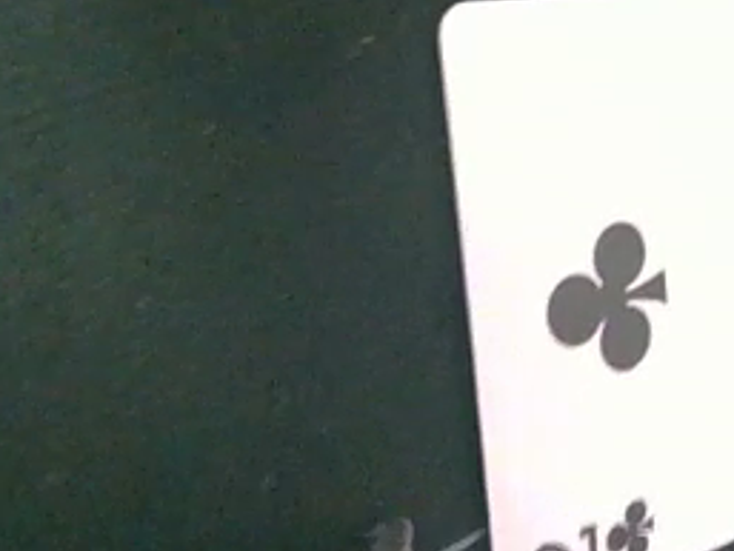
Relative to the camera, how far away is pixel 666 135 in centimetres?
11.2

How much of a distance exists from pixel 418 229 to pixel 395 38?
17 mm

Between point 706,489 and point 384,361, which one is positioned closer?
point 384,361

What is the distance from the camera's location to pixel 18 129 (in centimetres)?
8.4

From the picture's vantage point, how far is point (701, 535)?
0.121 metres

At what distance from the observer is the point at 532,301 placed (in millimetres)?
106

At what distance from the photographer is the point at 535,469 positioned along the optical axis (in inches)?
4.30

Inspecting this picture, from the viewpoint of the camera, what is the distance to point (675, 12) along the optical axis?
110 mm

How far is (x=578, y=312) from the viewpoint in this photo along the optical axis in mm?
109

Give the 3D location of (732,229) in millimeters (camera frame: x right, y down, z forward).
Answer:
(40, -5, 118)

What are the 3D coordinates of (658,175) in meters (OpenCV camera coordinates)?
(0.030, -0.010, 0.112)

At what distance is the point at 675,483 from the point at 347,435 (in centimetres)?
4.0

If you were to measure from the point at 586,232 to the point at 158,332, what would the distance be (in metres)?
0.042

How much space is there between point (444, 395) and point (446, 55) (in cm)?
3.1

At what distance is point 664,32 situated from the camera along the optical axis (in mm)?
110

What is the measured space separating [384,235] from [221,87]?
19mm

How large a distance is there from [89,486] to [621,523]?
0.178ft

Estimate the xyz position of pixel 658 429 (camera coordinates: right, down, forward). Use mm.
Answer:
(31, 16, 116)

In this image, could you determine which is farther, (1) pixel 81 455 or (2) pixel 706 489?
(2) pixel 706 489

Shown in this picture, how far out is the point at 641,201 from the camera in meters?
0.111
